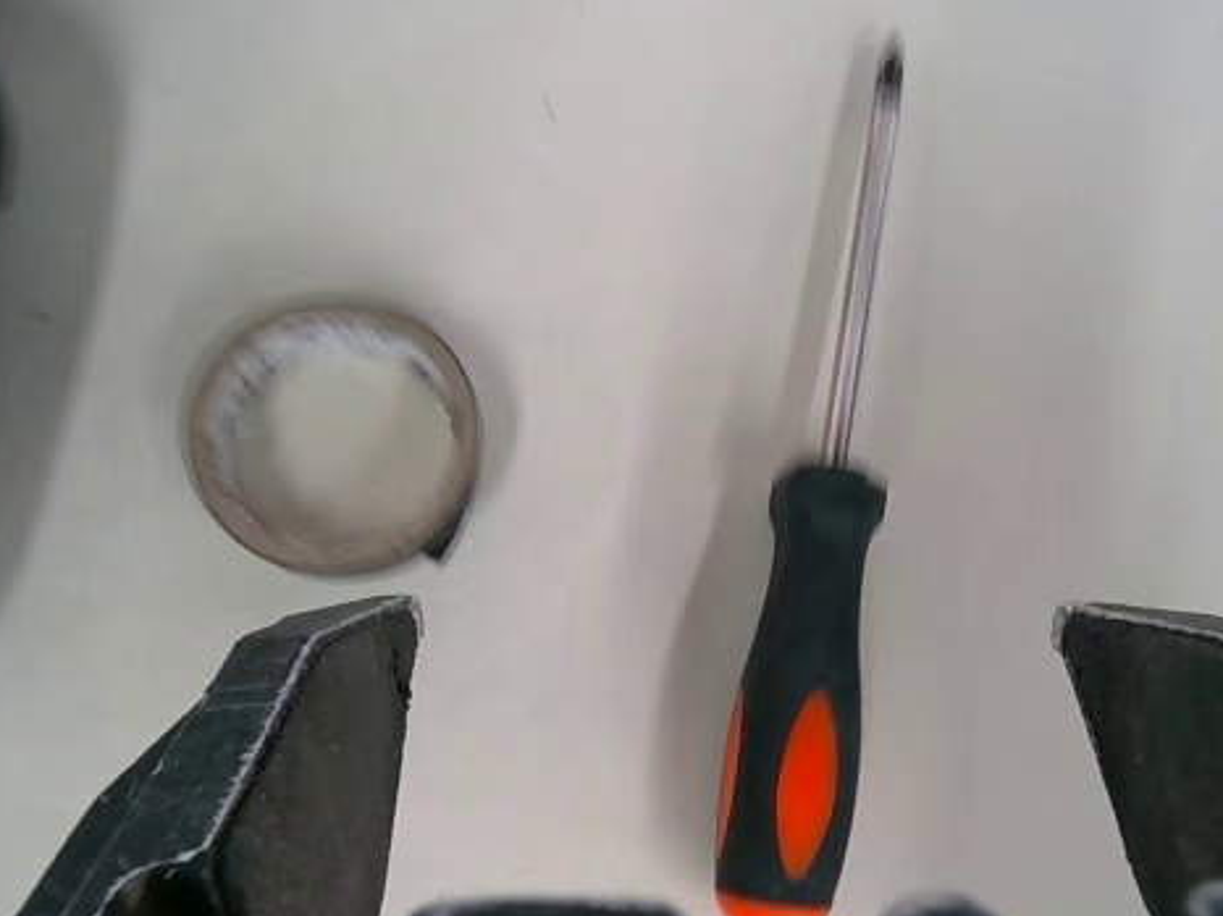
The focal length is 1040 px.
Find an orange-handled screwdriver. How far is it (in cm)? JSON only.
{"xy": [793, 744], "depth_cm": 19.6}
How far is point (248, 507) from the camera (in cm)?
19.8
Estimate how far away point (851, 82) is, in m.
0.229
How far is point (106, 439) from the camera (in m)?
0.201
